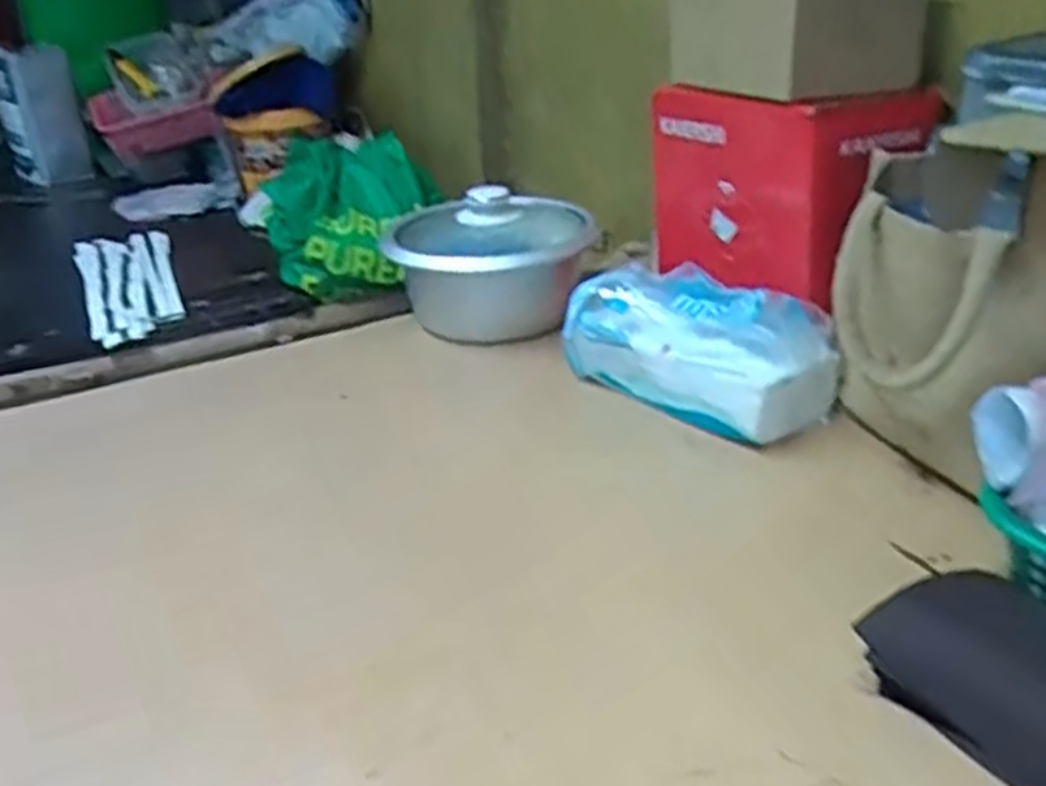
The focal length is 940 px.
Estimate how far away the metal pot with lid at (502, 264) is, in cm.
97.4
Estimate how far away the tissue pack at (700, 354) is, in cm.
78.8
